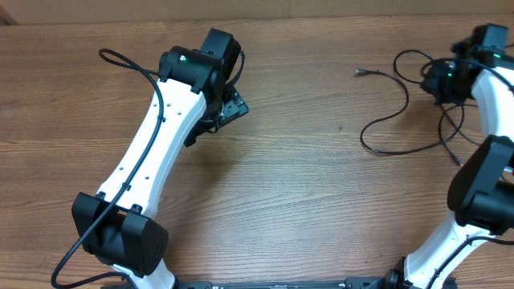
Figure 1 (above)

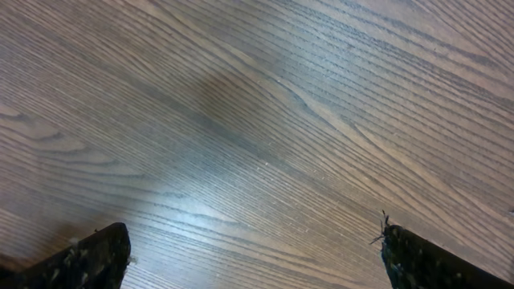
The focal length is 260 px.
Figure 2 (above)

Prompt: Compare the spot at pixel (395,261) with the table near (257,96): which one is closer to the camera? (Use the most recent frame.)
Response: The spot at pixel (395,261)

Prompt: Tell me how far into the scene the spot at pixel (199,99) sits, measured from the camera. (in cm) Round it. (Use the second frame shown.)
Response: About 26 cm

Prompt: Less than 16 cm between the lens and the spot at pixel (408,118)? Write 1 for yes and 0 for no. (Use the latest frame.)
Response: 0

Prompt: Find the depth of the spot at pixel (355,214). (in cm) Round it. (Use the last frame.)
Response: About 30 cm

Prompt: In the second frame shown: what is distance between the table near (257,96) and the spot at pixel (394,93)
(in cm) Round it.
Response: About 14 cm

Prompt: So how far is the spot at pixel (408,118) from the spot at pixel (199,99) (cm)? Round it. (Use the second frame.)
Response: About 22 cm

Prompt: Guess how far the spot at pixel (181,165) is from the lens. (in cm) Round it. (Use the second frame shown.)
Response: About 28 cm

